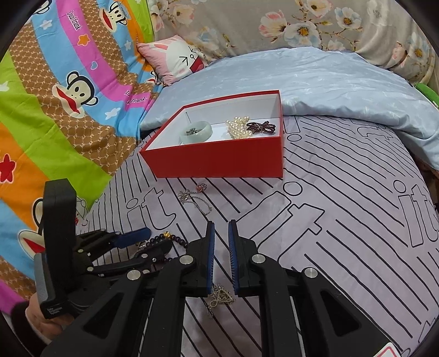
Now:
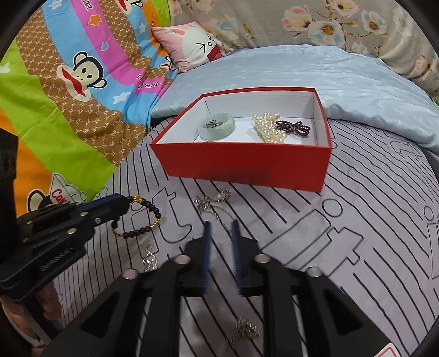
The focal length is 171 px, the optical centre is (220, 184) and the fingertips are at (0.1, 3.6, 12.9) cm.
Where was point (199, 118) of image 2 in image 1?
[181, 127]
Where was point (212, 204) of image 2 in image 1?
[192, 195]
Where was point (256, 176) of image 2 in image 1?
[227, 170]
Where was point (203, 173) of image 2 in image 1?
[185, 172]
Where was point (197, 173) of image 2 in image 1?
[180, 173]
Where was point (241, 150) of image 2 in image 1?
[213, 149]
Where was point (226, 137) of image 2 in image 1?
[204, 141]
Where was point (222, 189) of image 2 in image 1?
[199, 183]
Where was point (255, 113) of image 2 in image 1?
[227, 118]
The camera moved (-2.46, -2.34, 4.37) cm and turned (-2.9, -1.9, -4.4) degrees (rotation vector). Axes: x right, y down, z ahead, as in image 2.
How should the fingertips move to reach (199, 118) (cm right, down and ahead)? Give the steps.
In image 1: (181, 127)
Lens distortion: small
With the camera's turn undone = (181, 127) rotated by (2.9, 1.9, 4.4) degrees = (191, 115)
Disparity in x = 191 - 199 = -8 px, too small to triangulate
Depth ~ 32.4 cm
Right of the camera ~ -4.3 cm
Down from the camera ~ -13.4 cm
Offset = (right, down, depth) - fingertips = (-4.3, -13.4, 32.4) - (0.1, 3.6, 12.9) = (-4.4, -17.0, 19.5) cm
Between the fingers? no
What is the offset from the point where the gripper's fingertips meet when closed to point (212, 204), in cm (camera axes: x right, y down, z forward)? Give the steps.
In image 1: (192, 195)
Lens distortion: small
With the camera's turn undone = (192, 195) rotated by (2.9, 1.9, 4.4) degrees = (197, 184)
Disparity in y = 184 - 204 = -20 px
Pixels from centre = 184 - 184 = 0 px
Depth = (focal length * move down - pixels from centre * move ahead) / disparity = (171 * (-2.34) - 0 * 4.37) / (-20) = (-400.14 - 0) / (-20) = -400.14 / (-20) = 20.0 cm
Right of the camera = (x - centre x) * depth / focal length = (212 - 220) * 20.0 / 171 = -0.9 cm
Down from the camera = (y - centre y) * depth / focal length = (204 - 184) * 20.0 / 171 = 2.3 cm
Offset = (right, down, depth) - fingertips = (-0.9, 2.3, 20.0) - (0.1, 3.6, 12.9) = (-1.0, -1.3, 7.1) cm
Between the fingers? no
